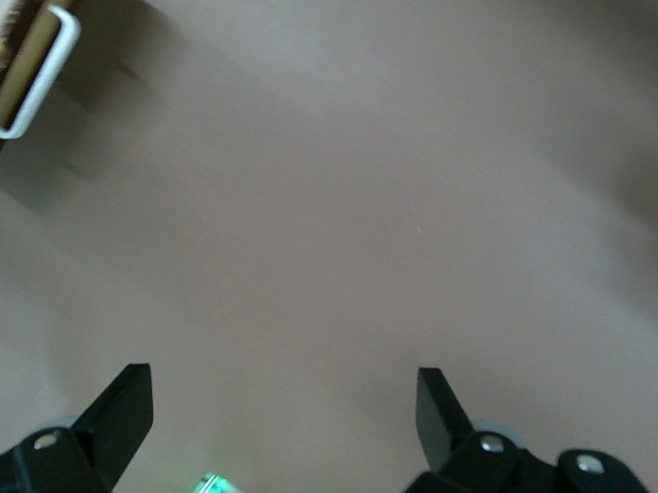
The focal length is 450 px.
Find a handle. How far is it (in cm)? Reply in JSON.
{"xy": [70, 30], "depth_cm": 50.7}
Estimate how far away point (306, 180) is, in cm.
62.9
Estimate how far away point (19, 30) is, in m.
0.49
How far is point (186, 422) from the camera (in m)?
0.70
